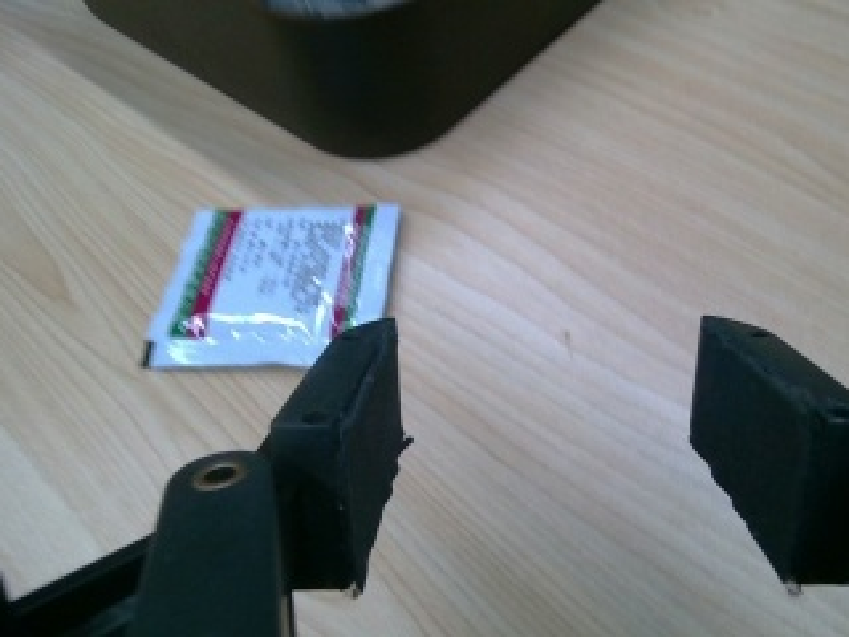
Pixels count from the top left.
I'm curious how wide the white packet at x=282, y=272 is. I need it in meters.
0.082 m.
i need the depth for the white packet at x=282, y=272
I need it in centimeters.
20.8 cm.
